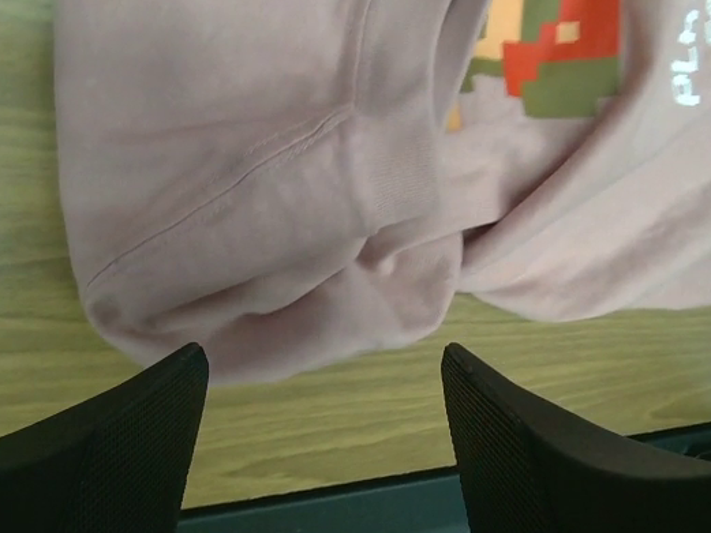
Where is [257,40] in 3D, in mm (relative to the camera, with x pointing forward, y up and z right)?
(169, 71, -31)

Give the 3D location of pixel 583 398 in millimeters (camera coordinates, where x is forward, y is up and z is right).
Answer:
(328, -82, 141)

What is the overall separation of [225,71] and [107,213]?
0.185 ft

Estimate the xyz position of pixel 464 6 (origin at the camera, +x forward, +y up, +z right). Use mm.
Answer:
(172, 82, 34)

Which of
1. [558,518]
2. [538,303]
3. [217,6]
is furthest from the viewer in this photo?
[538,303]

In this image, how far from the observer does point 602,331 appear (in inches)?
12.27

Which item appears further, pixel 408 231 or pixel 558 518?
pixel 408 231

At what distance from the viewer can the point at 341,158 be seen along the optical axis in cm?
15.6

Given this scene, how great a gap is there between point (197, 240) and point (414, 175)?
2.66 inches

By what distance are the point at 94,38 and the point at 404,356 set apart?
17.7cm

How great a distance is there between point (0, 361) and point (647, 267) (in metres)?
0.287

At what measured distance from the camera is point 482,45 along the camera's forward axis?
7.64 inches

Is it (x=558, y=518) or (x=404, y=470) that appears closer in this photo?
(x=558, y=518)

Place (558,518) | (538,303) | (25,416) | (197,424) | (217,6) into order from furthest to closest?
(538,303) → (25,416) → (217,6) → (197,424) → (558,518)

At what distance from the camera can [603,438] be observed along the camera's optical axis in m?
0.082

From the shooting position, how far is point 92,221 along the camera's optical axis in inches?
6.26

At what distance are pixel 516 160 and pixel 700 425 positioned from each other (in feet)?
1.099

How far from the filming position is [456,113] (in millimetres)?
191

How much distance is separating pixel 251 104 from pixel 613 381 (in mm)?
285

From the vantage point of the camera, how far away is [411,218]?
18.6 centimetres

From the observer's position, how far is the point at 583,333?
0.304m

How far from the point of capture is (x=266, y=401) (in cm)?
23.0

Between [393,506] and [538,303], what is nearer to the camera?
[538,303]
